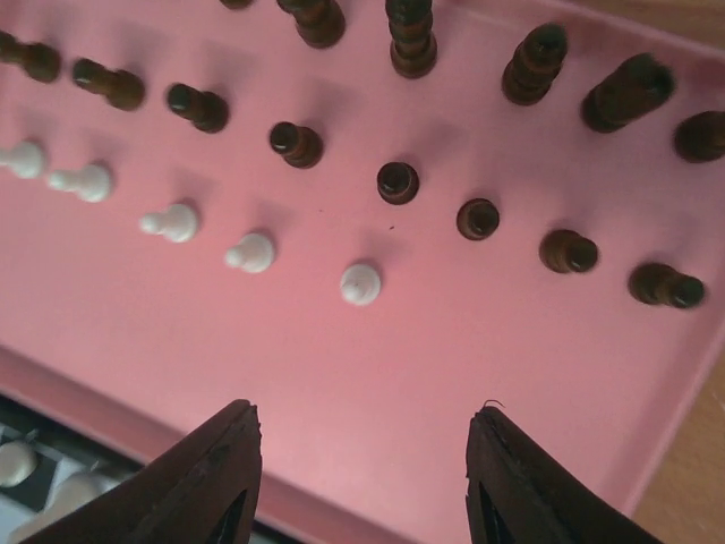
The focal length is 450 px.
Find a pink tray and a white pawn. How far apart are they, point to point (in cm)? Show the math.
Pink tray: pixel (368, 393), depth ≈ 18.1 cm
White pawn: pixel (177, 223), depth ≈ 17.7 cm
Gap in the image plane ≈ 10.3 cm
Depth gap = 18.1 - 17.7 = 0.4 cm
Straight-line distance = √(gap in the image plane² + depth gap²) = √(10.3² + 0.4²) = 10.3 cm
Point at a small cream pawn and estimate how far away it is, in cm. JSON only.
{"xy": [92, 184], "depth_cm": 18.4}
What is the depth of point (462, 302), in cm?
17.1
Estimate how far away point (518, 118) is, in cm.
16.1
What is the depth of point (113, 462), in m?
0.189
